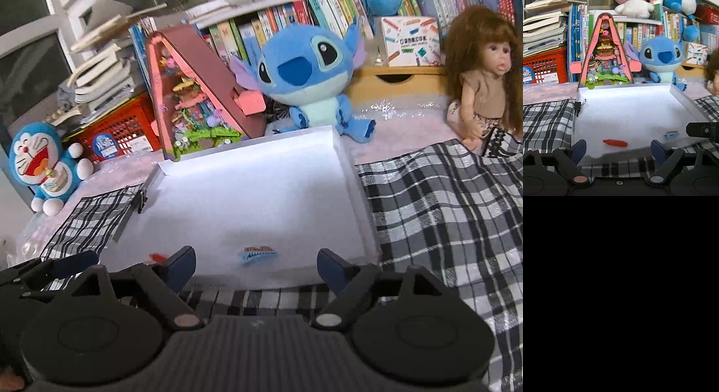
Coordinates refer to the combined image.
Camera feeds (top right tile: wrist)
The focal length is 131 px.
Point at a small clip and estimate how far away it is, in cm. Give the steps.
Location: (615, 142)
Endpoints: (602, 141), (627, 144)
Size in pixels = sqrt((627 - 602)^2 + (144 - 141)^2) = 25 px
Real size ≈ 4.7 cm
Distance = focal length * real size / size in pixels = 131 * 4.7 / 25 = 24.6 cm
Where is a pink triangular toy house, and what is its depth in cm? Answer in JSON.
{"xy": [605, 57], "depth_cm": 36.3}
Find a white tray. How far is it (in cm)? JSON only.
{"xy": [629, 91], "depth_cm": 38.6}
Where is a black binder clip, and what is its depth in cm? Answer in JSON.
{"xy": [578, 106], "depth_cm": 28.3}
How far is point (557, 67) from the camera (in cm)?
41.9
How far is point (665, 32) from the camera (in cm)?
46.7
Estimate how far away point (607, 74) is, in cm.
39.2
